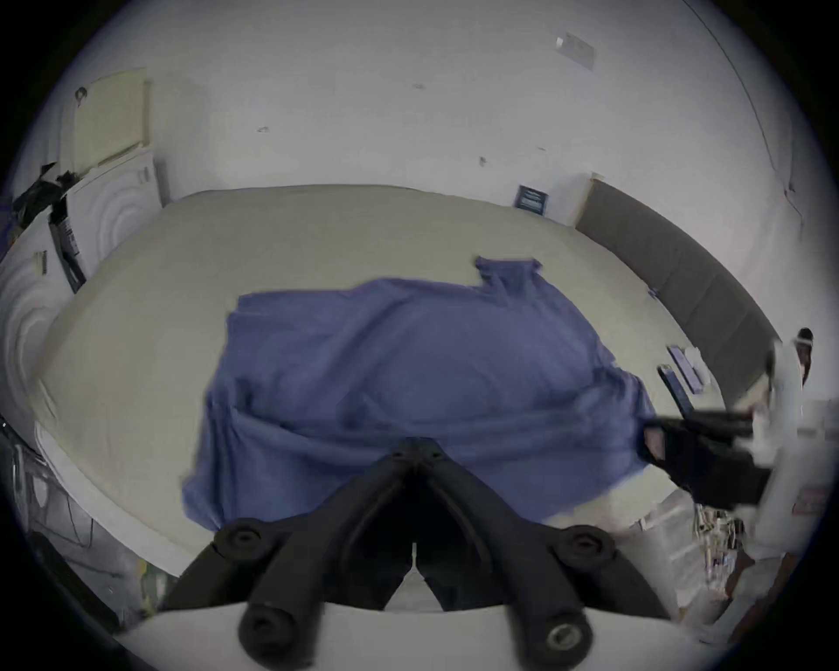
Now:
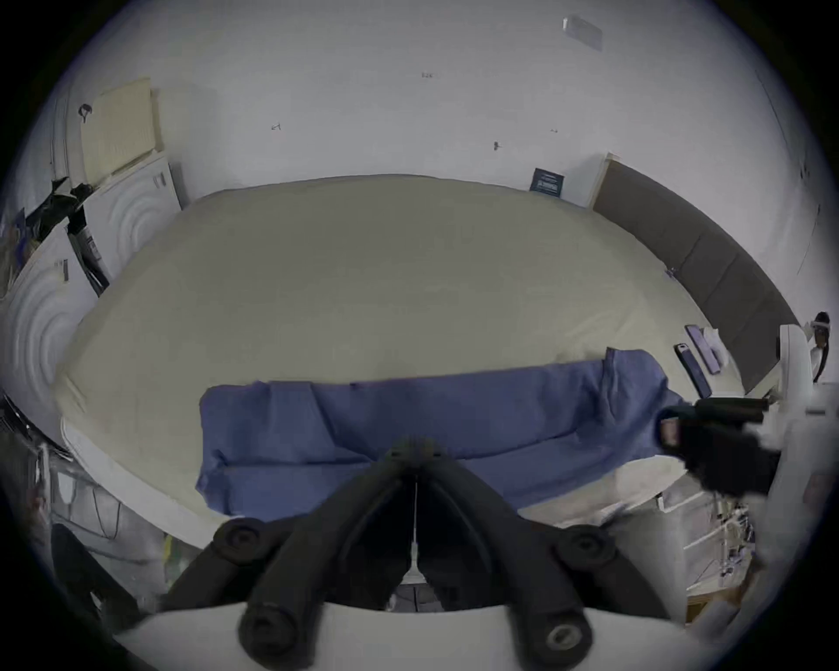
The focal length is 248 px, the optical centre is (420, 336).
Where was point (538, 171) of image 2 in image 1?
[522, 188]
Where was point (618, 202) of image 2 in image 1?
[601, 222]
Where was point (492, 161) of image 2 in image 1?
[476, 176]
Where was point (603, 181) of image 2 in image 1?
[587, 201]
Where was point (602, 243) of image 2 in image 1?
[585, 262]
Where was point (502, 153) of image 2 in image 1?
[488, 168]
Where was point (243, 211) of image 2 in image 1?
[223, 214]
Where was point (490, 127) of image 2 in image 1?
[478, 142]
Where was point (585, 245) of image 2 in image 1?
[568, 264]
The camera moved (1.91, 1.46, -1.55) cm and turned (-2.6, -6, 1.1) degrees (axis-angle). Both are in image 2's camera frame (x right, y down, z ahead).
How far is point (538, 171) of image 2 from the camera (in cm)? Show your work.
In image 1: (522, 188)
Lens distortion: too large to triangulate
Estimated depth ≈ 93.5 cm
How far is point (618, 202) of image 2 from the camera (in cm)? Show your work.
In image 1: (601, 222)
Lens distortion: too large to triangulate
Estimated depth ≈ 78.0 cm
